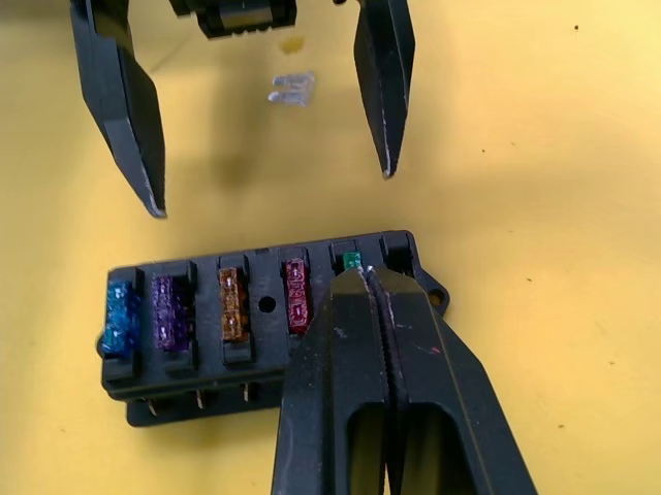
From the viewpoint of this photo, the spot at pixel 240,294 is 11.5 centimeters away.
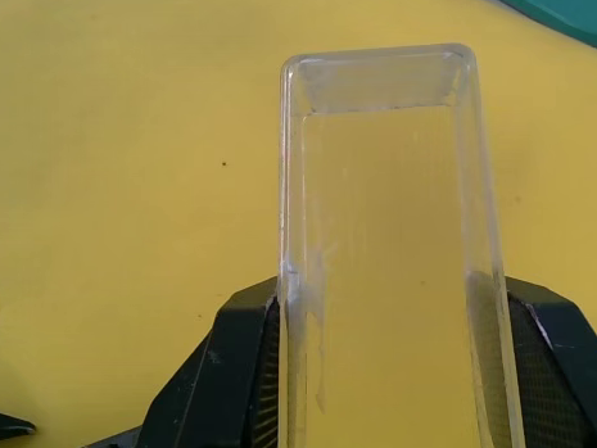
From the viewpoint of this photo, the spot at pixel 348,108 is 10.1 centimeters away.
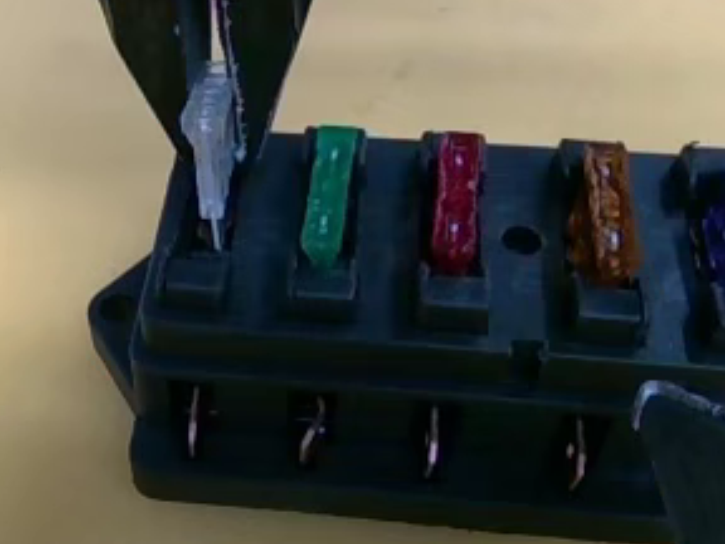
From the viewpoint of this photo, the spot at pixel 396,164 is 13.4 centimeters away.
